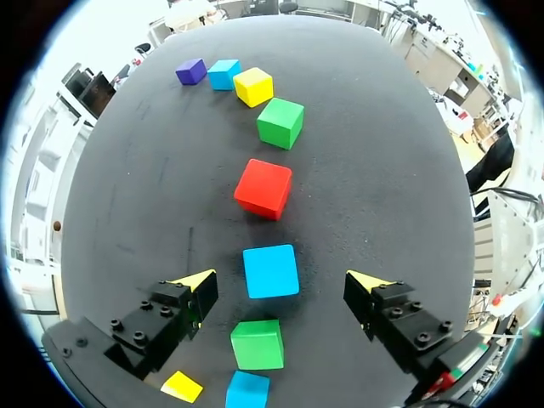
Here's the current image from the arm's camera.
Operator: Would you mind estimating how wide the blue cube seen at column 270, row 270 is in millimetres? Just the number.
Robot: 31
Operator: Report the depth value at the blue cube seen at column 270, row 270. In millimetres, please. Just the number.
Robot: 101
